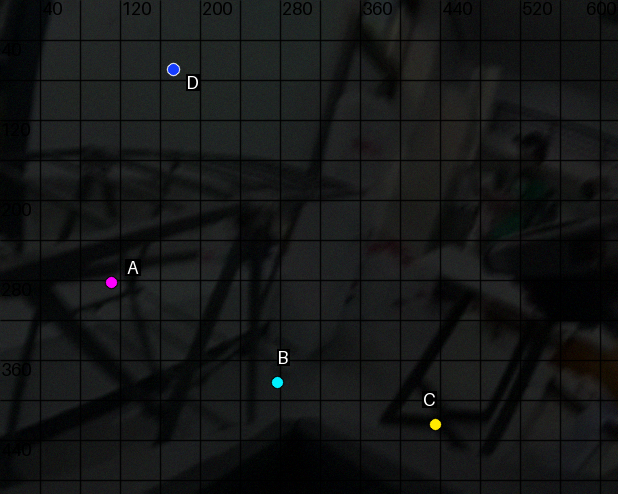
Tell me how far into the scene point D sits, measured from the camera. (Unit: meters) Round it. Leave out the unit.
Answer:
1.1
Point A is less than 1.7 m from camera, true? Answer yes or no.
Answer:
yes
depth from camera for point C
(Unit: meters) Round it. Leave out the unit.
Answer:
1.4
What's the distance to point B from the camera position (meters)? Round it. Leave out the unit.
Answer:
1.4
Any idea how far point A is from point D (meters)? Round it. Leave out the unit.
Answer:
0.8
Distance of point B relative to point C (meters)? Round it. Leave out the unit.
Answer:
0.8
